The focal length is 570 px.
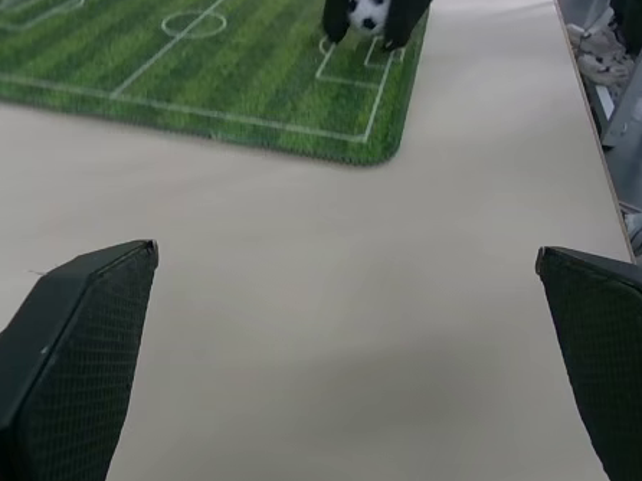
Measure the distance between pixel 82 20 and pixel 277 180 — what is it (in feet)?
0.52

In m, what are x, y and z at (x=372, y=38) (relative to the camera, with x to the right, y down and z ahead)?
(0.026, -0.103, 0.285)

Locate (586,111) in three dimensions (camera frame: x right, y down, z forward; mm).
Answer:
(116, -57, 249)

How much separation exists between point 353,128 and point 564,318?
13.7cm

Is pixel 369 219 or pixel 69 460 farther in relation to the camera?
pixel 369 219

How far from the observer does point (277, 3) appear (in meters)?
0.31

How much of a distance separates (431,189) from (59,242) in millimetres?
120

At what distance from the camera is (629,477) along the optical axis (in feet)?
0.25

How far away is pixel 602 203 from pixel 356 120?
9.4cm

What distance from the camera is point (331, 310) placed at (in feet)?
0.49

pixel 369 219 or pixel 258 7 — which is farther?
pixel 258 7

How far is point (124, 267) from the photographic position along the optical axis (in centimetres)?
8.6

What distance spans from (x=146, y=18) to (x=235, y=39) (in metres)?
0.05

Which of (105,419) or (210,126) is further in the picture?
(210,126)

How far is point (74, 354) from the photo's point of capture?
0.07m

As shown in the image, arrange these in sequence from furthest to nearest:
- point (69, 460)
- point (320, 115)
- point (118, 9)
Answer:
point (118, 9), point (320, 115), point (69, 460)

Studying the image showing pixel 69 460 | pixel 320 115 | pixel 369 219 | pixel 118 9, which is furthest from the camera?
pixel 118 9

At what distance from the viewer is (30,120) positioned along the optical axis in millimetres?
212

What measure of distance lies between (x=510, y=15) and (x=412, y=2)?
4.69 inches

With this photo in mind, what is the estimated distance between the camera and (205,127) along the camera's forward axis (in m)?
0.21

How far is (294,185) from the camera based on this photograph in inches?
7.57

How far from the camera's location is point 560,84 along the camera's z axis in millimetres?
268

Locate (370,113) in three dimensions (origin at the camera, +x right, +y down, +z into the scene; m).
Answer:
(0.020, -0.051, 0.227)
